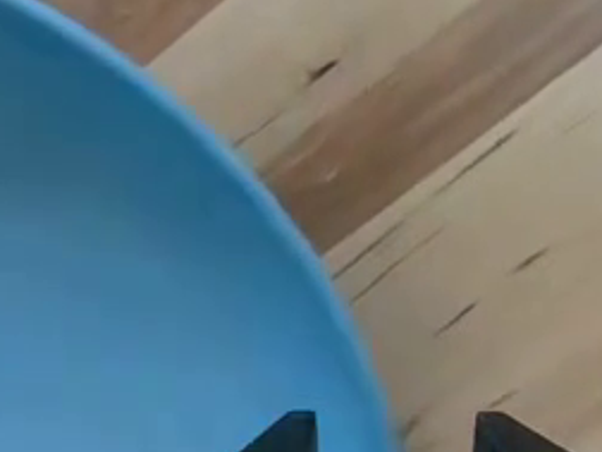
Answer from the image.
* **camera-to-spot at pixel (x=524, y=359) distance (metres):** 0.14
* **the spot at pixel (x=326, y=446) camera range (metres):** 0.14
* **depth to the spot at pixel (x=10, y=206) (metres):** 0.14
